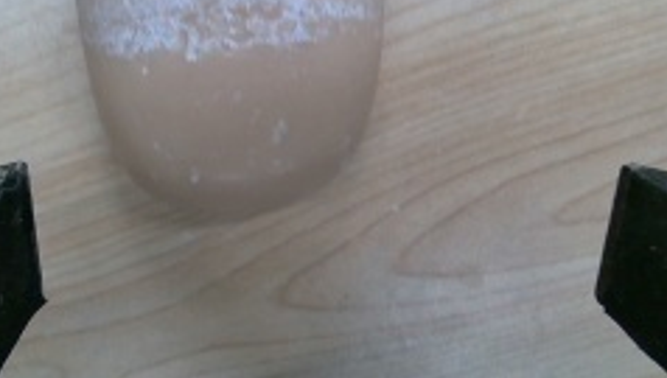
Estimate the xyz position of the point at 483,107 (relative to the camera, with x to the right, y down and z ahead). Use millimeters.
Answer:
(33, -18, 141)

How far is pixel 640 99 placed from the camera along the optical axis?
0.483 ft

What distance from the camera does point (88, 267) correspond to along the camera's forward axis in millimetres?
133

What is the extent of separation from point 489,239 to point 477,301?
0.60 inches

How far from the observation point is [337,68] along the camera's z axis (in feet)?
0.359

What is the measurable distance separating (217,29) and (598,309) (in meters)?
0.114

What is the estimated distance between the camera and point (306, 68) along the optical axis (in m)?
0.107

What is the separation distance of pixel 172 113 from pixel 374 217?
56 mm

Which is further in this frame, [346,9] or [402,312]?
[402,312]

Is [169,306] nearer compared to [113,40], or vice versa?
[113,40]

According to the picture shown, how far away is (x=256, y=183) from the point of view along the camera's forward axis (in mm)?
113

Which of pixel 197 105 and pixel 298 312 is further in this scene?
pixel 298 312

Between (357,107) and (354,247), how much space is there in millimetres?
40

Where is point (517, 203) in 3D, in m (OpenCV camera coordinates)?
(0.042, 0.003, 0.147)

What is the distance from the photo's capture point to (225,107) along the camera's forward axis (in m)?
0.106

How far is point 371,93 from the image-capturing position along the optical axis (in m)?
0.118

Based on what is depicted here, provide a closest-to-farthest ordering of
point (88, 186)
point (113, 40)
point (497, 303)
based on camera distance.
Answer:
point (113, 40) < point (88, 186) < point (497, 303)

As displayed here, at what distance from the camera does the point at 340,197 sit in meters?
0.140

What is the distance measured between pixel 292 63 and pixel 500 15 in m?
0.056

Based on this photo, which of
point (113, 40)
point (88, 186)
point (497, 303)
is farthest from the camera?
point (497, 303)

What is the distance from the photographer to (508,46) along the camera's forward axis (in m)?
0.140

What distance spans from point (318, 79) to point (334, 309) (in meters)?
0.060

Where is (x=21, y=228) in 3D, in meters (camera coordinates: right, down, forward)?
(-0.044, 0.006, 0.081)
